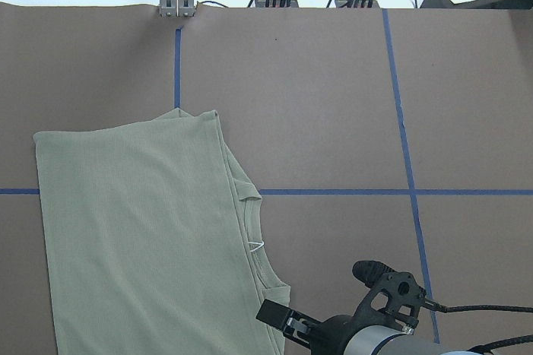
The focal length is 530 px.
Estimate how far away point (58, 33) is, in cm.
102.0
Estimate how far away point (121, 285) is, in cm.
82.3
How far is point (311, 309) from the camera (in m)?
0.827
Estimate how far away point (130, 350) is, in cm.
79.2
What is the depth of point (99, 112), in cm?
94.9
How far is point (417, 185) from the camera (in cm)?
90.5
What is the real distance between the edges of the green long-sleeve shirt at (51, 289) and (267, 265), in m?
0.341
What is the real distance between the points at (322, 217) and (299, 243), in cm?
6.5
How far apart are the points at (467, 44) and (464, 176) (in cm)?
29.7
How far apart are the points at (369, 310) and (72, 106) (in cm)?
65.6
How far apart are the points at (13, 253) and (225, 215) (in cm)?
34.9
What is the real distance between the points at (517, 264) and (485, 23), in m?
0.500
